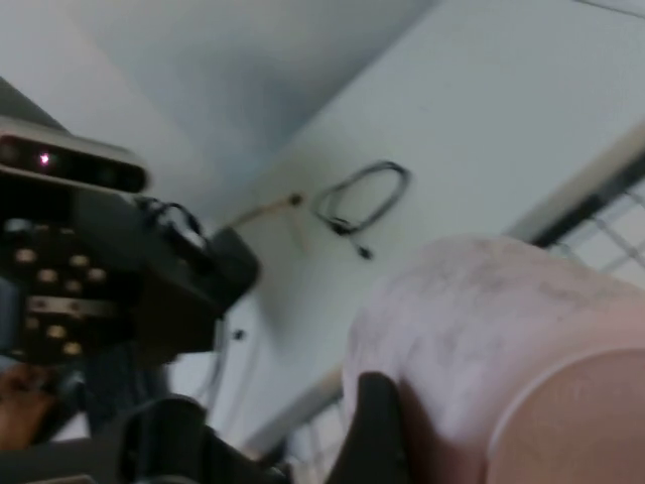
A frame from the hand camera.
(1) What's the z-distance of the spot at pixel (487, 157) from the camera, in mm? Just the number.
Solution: 761
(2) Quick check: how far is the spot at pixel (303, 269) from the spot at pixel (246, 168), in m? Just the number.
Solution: 0.356
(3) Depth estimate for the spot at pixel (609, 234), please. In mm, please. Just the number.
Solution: 569
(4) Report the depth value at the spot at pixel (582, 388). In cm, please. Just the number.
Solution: 10.0
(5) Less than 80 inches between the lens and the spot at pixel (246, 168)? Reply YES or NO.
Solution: YES
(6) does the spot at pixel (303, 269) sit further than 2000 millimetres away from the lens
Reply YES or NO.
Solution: NO
